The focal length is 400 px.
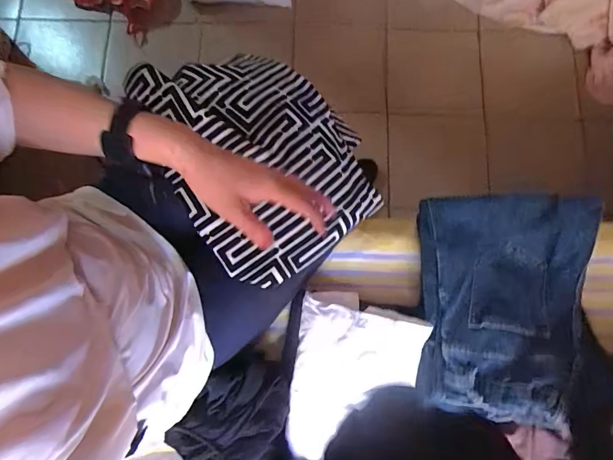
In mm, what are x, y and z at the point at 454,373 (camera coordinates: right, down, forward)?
(209, 204, 562)

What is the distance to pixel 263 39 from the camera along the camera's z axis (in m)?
1.28

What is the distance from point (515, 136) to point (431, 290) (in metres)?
1.00

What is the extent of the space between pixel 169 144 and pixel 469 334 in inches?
19.06

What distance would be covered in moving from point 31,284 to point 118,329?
4.52 inches

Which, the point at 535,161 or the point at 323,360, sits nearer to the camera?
the point at 323,360

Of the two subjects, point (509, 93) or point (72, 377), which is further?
point (509, 93)

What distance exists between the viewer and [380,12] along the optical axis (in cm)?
132.1

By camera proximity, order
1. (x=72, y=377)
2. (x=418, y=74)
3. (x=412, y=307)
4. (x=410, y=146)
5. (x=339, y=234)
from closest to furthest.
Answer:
(x=72, y=377) < (x=339, y=234) < (x=412, y=307) < (x=410, y=146) < (x=418, y=74)

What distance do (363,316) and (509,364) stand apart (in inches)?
8.45

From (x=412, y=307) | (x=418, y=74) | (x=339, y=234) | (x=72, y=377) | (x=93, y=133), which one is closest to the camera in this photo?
(x=72, y=377)

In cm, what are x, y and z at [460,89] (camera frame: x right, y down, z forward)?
(55.2, -50.3, 142.5)

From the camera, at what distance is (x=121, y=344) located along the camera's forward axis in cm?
42.1

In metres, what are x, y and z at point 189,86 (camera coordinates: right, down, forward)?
(-0.163, -0.200, 0.553)

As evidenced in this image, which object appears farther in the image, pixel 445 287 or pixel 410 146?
pixel 410 146

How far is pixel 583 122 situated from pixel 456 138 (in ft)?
1.39

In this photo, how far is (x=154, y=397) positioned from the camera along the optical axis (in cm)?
47.3

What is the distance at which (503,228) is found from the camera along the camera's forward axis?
0.61 metres

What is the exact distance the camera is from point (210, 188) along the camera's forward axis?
0.39m

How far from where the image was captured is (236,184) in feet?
1.28

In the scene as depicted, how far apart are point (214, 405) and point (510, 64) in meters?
1.38

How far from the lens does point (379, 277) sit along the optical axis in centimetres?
66.8

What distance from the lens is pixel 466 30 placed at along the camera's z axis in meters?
1.32
